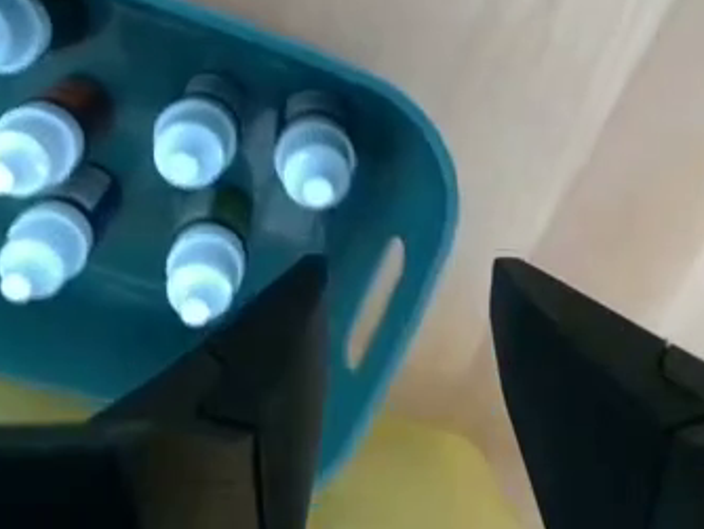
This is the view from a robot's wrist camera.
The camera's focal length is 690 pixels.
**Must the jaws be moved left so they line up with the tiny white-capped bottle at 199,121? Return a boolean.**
true

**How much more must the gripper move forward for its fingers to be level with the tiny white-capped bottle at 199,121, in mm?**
40

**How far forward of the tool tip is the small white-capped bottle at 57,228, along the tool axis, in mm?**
40

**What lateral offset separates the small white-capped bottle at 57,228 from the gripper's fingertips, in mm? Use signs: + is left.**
+75

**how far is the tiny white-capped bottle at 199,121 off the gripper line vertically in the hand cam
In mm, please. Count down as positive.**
-16

